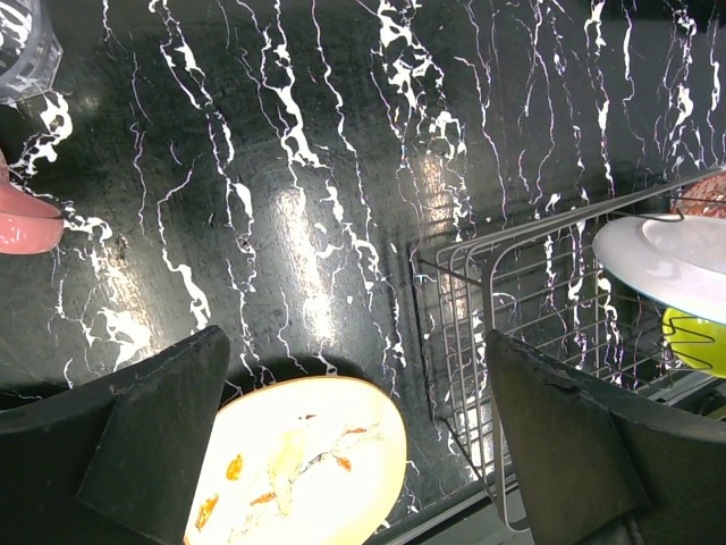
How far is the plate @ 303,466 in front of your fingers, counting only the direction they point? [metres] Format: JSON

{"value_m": 0.044}

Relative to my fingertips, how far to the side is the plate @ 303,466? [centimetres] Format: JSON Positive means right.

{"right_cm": -5.3}

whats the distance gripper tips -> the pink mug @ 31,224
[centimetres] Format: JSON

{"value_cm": 16.3}

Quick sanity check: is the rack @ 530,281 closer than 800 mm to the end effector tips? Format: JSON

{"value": true}

